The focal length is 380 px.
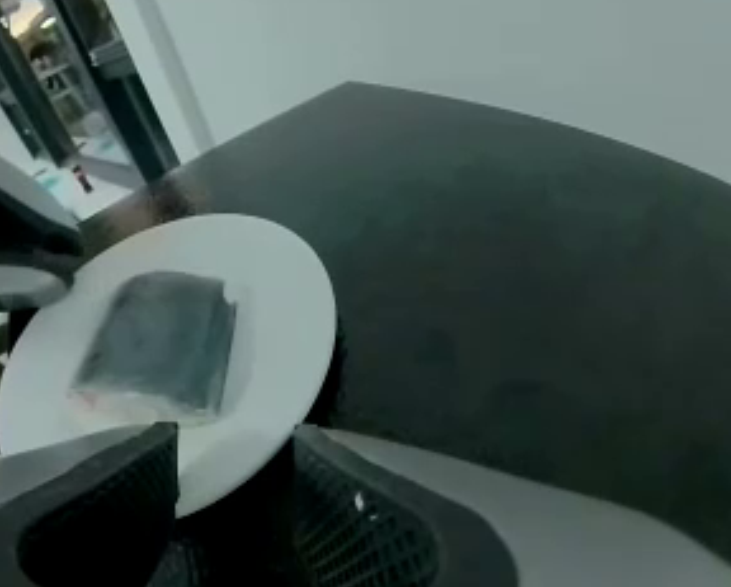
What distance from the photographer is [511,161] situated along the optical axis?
0.219 metres

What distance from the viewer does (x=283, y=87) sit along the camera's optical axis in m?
0.410

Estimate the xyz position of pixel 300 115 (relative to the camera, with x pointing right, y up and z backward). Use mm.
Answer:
(-49, 152, -306)

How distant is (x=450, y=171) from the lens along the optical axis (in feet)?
0.721

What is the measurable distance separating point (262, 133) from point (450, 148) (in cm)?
15.3

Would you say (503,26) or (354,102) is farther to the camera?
(354,102)

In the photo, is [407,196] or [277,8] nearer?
[407,196]

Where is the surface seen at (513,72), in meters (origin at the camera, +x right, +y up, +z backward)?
(0.116, 0.154, -0.261)

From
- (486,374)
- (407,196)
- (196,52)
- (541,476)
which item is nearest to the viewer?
(541,476)

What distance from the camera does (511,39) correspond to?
245 mm

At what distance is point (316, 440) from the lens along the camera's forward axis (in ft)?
0.346

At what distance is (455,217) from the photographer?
0.194 m

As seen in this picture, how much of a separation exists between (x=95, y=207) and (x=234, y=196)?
202.1 cm

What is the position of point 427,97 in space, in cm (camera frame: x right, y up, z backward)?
(5.6, 15.4, -29.5)

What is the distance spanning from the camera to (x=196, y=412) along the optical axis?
0.122 meters

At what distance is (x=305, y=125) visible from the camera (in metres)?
0.291

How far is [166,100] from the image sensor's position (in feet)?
1.749

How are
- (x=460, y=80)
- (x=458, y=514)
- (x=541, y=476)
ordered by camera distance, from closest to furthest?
(x=458, y=514) → (x=541, y=476) → (x=460, y=80)

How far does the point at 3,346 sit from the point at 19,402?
0.259 ft

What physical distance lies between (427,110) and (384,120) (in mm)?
33

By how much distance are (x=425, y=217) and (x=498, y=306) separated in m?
0.062

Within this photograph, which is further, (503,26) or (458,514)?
(503,26)

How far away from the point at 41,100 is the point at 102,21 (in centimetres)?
172.2
